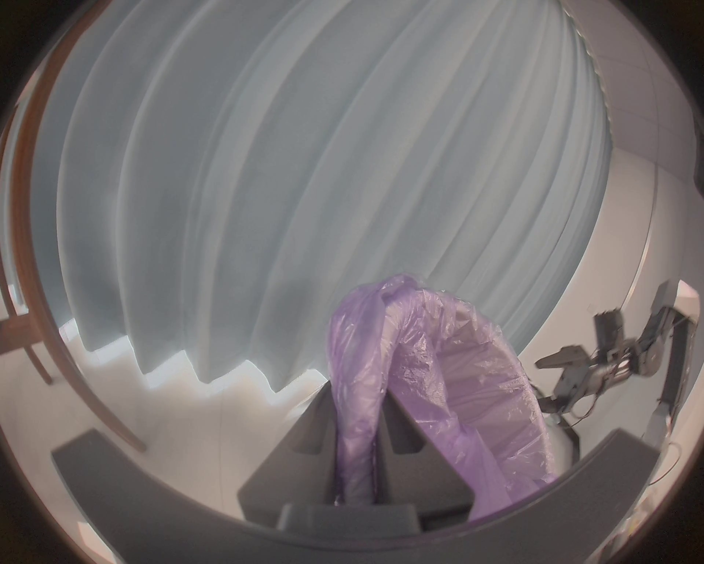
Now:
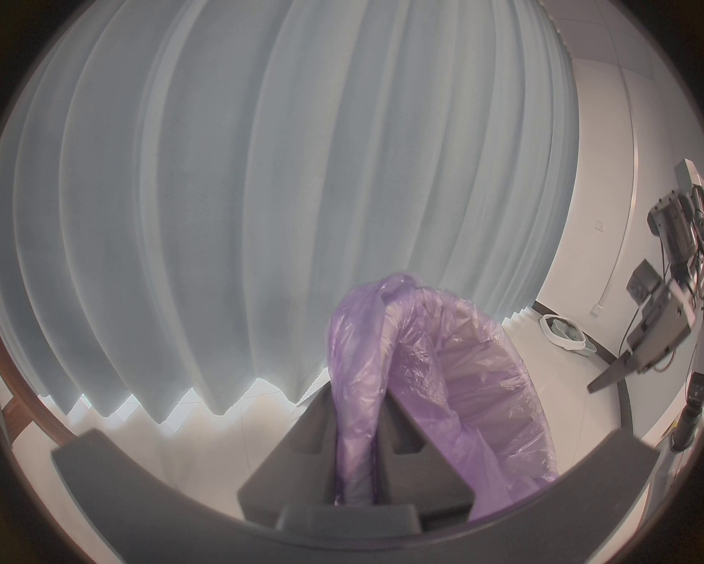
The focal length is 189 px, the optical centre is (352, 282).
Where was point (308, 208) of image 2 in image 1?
[351, 237]
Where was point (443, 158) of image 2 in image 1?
[465, 220]
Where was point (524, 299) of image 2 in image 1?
hidden
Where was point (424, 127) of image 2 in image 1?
[458, 195]
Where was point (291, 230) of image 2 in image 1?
[331, 249]
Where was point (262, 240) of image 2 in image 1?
[300, 246]
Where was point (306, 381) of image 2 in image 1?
[294, 374]
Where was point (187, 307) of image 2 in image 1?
[222, 282]
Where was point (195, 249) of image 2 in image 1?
[248, 237]
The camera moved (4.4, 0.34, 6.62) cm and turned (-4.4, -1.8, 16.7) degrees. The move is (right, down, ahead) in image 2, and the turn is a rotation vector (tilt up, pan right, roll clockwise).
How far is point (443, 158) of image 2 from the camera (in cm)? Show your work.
Match in image 1: (465, 220)
Lens distortion: too large to triangulate
Depth ≈ 37.8 cm
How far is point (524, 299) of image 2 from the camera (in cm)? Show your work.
Match in image 1: hidden, so can't triangulate
Depth ≈ 111.5 cm
